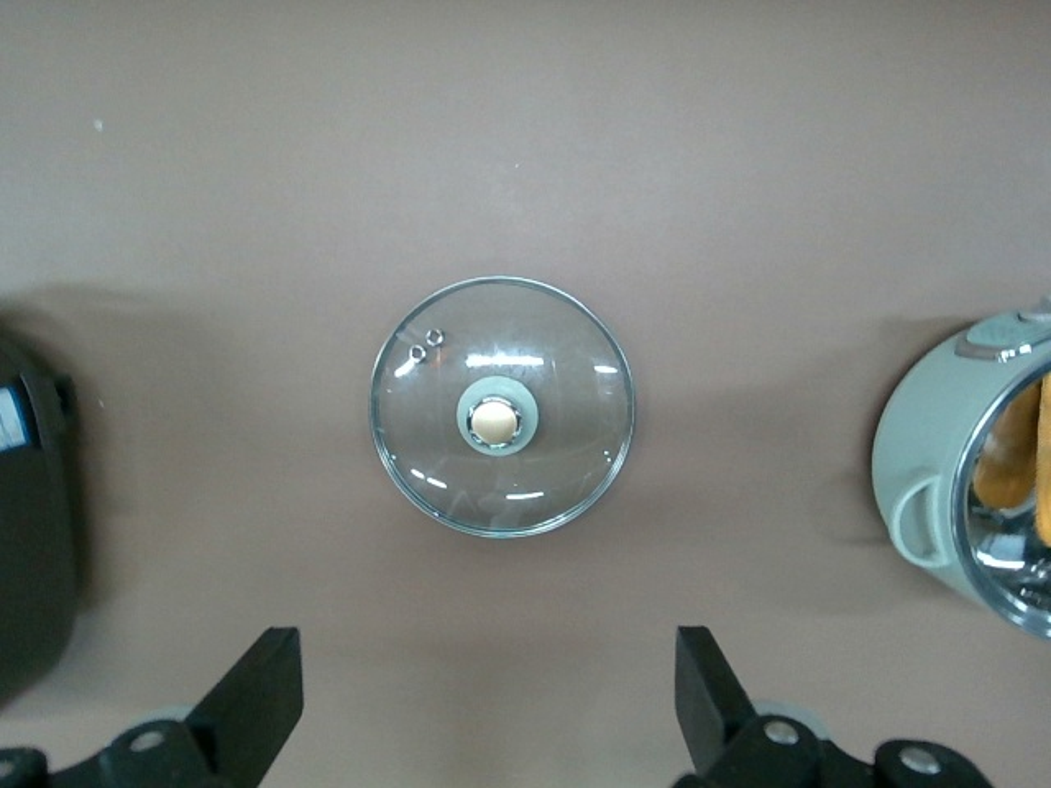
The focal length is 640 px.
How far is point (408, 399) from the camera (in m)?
0.581
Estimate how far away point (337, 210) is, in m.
0.554
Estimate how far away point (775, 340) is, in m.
0.565
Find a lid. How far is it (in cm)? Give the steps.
Location: (501, 411)
Edges: (371, 407), (633, 407)
Span in pixels = 633 − 371 = 262 px
True span ≈ 23.7 cm
Distance = focal length × true span ÷ span in pixels = 640 × 23.7 ÷ 262 = 57.9 cm
